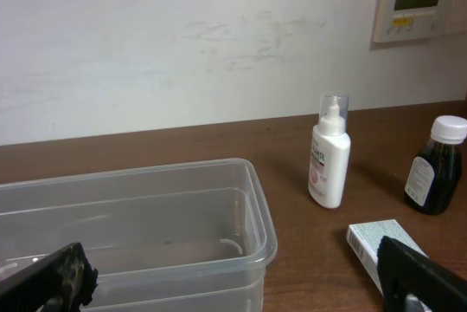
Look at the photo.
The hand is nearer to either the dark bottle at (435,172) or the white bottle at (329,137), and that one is the white bottle.
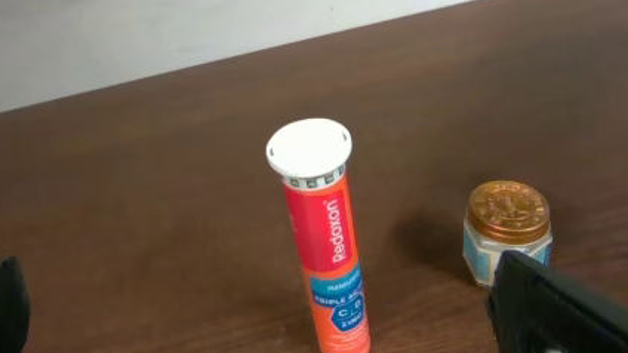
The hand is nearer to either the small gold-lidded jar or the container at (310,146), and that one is the container.
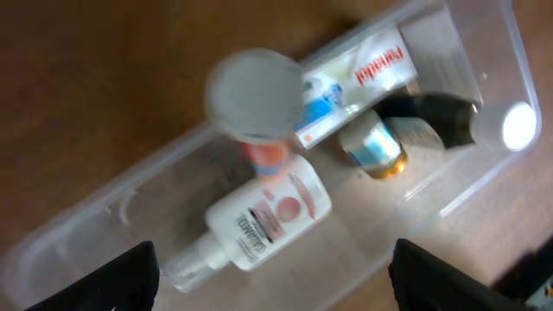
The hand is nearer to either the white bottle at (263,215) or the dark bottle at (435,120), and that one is the white bottle.
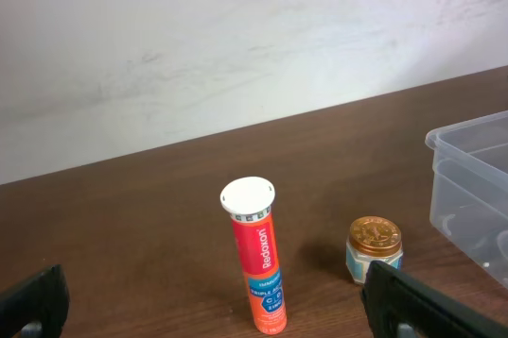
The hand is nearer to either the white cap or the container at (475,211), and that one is the white cap.
